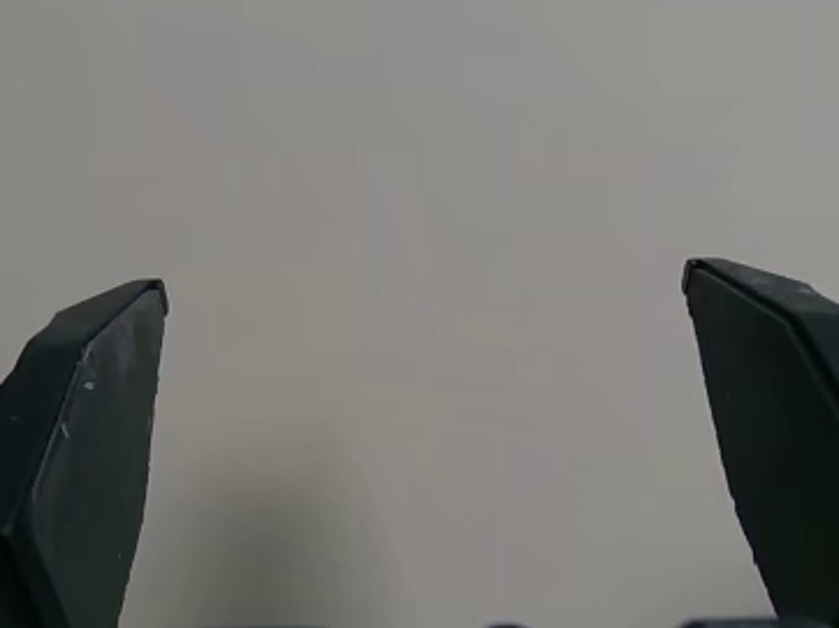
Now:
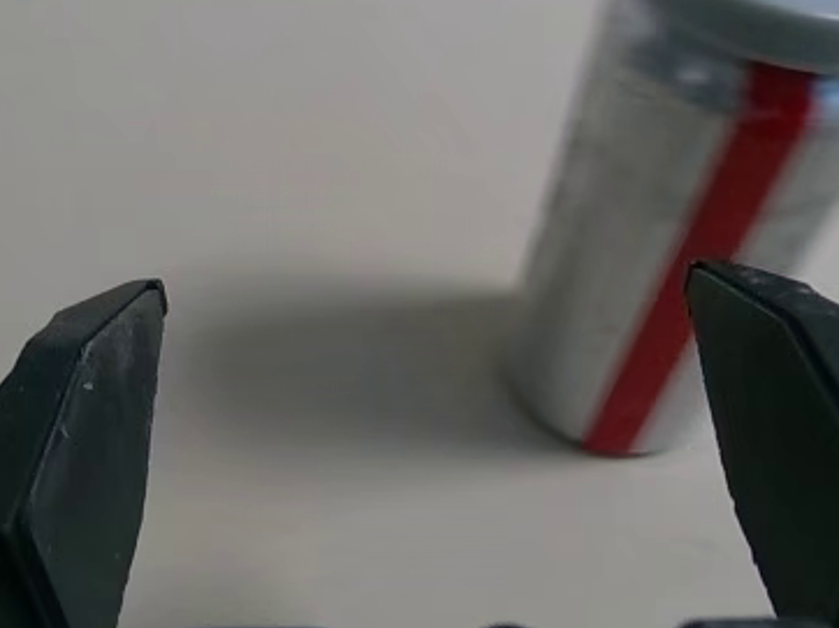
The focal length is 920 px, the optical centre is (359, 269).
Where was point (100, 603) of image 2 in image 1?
on the gripper
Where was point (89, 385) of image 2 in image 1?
on the gripper
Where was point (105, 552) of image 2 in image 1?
on the gripper
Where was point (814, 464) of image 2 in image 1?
on the gripper
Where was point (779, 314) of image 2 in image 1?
on the gripper
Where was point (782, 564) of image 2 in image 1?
on the gripper
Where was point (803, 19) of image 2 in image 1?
out of view
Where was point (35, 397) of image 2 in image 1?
on the gripper
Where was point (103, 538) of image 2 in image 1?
on the gripper
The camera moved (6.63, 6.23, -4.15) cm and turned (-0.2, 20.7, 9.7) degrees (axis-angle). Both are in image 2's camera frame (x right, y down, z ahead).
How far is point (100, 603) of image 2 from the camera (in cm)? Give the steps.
In image 1: it moves with the camera, so can't triangulate
Depth ~ 9.1 cm
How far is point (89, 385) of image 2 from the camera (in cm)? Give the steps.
In image 1: it moves with the camera, so can't triangulate
Depth ~ 9.5 cm
